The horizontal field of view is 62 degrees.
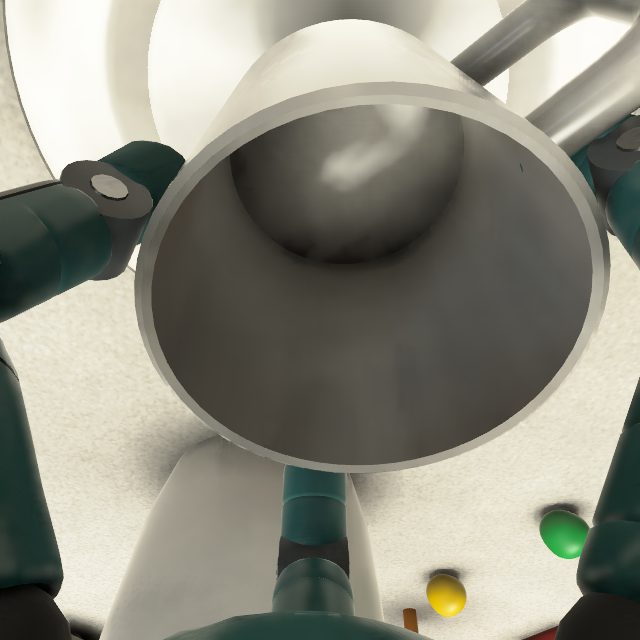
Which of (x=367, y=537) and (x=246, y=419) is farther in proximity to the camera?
(x=367, y=537)

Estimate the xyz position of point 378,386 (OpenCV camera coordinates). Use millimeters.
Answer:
(16, 18, 145)

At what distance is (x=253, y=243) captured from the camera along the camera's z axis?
6.92 inches

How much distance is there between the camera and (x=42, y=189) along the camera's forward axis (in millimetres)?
87

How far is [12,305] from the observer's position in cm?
7.8

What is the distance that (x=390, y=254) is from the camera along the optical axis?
0.632 feet

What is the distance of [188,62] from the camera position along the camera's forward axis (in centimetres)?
22.3

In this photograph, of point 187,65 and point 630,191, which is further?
point 187,65

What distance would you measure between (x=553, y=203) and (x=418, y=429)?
61 mm

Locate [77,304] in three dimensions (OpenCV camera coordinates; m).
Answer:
(-0.147, -0.009, 0.320)

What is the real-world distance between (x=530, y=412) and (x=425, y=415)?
2.7 cm

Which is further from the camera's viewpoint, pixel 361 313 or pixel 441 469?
pixel 441 469

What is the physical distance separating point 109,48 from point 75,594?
0.624 metres

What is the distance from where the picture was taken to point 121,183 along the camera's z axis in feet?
0.321

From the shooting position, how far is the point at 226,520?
13.04 inches

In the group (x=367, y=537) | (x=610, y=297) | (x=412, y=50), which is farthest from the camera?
(x=367, y=537)

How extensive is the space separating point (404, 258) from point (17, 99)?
0.630 ft

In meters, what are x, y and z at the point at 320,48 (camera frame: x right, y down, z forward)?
(0.000, -0.056, 0.108)

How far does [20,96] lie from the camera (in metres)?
0.221

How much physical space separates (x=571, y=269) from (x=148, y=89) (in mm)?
199

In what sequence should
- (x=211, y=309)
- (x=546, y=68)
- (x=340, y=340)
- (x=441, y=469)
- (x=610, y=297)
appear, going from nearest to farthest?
(x=211, y=309) < (x=340, y=340) < (x=546, y=68) < (x=610, y=297) < (x=441, y=469)

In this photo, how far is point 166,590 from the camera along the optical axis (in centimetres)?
30.4

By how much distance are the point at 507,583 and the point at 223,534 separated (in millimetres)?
404
